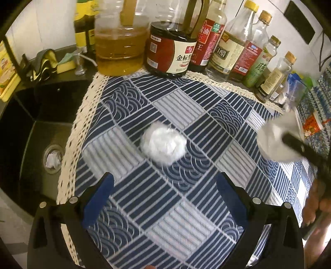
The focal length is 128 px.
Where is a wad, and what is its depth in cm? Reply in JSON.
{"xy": [163, 145], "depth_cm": 14.8}
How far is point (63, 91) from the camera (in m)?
0.237
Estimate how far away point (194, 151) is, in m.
0.196
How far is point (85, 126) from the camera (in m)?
0.175
